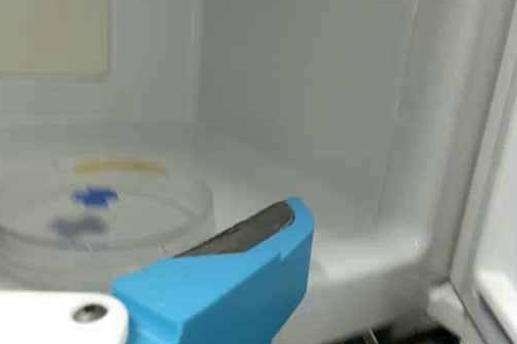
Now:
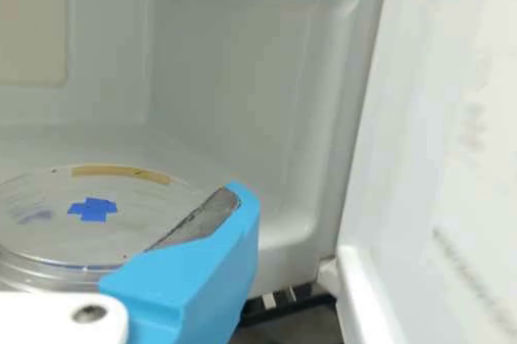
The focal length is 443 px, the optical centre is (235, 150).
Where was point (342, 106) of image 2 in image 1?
[472, 86]
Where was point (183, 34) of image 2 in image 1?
[238, 17]
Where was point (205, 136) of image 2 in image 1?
[267, 133]
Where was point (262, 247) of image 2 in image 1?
[362, 270]
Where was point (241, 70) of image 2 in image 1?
[316, 52]
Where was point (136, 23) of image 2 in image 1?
[183, 10]
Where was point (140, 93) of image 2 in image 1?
[186, 88]
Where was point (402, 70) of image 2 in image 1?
out of view
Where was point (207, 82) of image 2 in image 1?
[269, 70]
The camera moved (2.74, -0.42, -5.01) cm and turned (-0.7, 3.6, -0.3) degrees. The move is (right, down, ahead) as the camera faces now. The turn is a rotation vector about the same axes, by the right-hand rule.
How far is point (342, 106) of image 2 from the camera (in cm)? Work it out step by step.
Same point in image 1: (472, 86)
Lens distortion: small
With the camera's turn undone = (472, 86) rotated by (0.7, -3.6, 0.3) degrees = (438, 84)
Shift in x = 438 - 342 = 96 px
Pixels from centre = 438 - 235 = 203 px
Depth = (focal length * move right - pixels from centre * move ahead) / shift = (443 * 2.74 - 203 * (-5.01)) / 96 = (1213.82 - (-1017.03)) / 96 = 2230.85 / 96 = 23.2 cm
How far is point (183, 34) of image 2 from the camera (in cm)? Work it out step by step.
Same point in image 1: (238, 17)
Lens distortion: small
With the camera's turn undone = (238, 17) rotated by (0.7, -3.6, 0.3) degrees = (211, 11)
Shift in x = 211 - 183 = 28 px
Pixels from centre = 211 - 235 = -24 px
Depth = (focal length * move right - pixels from centre * move ahead) / shift = (443 * 2.74 - (-24) * (-5.01)) / 28 = (1213.82 - 120.24) / 28 = 1093.58 / 28 = 39.1 cm
